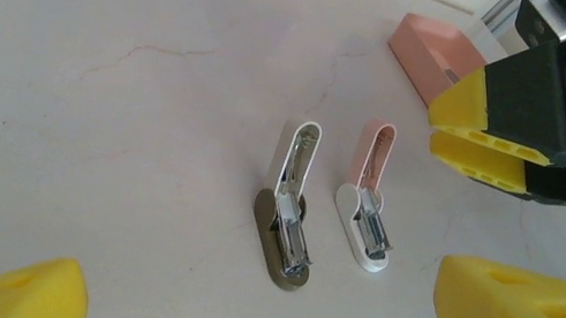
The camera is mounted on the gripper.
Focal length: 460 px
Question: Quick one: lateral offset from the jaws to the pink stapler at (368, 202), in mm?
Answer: Approximately 86mm right.

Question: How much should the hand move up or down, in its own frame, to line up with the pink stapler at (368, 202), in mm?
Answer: Move the gripper 144mm down.

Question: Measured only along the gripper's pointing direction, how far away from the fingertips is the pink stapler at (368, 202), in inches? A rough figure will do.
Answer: Estimated 9in.

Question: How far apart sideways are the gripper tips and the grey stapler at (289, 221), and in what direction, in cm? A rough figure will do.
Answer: About 2cm right.

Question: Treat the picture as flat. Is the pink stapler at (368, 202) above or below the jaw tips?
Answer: The pink stapler at (368, 202) appears above the jaw tips in the picture.

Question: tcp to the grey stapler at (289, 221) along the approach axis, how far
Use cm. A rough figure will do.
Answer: I'd say 17cm.

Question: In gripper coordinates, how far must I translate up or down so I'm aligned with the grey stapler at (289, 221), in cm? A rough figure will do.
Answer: Shift 13cm down.

